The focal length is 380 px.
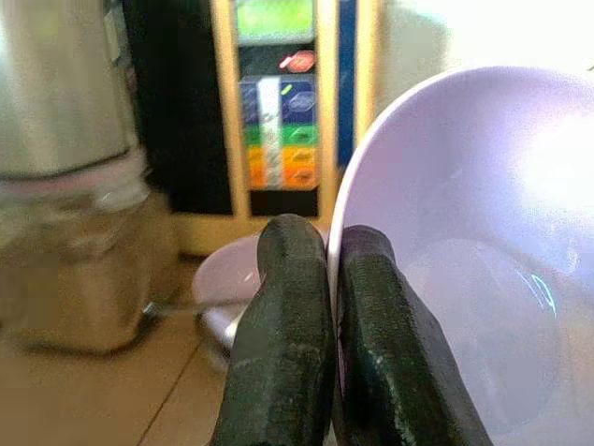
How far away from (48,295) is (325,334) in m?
0.285

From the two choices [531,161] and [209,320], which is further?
[209,320]

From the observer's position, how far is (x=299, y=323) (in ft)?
0.199

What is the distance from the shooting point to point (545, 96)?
0.120 meters

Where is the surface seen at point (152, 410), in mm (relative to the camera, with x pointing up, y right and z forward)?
(-128, -98, 256)

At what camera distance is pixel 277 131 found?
0.344 metres

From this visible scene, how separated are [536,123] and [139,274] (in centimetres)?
28.0

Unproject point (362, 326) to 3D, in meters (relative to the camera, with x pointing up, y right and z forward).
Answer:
(-0.017, 0.011, 0.061)

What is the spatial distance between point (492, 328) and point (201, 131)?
0.982 ft

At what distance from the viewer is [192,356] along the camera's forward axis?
30.2 centimetres

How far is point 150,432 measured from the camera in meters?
0.242

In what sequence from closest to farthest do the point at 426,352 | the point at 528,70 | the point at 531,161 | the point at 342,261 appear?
the point at 426,352 → the point at 342,261 → the point at 528,70 → the point at 531,161

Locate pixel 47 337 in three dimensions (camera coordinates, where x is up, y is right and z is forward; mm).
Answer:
(-89, -193, 292)

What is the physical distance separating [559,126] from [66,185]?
0.906 ft

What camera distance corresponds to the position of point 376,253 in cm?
7.8

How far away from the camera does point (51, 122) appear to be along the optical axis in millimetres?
237

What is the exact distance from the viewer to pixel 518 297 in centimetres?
14.1

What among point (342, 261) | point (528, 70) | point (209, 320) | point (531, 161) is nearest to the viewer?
point (342, 261)

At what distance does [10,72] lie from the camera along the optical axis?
217mm

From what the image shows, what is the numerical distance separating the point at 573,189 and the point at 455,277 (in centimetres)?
5.3

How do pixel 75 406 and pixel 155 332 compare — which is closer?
pixel 75 406

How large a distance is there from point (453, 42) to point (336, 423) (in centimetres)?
48.5

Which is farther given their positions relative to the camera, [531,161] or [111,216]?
[111,216]
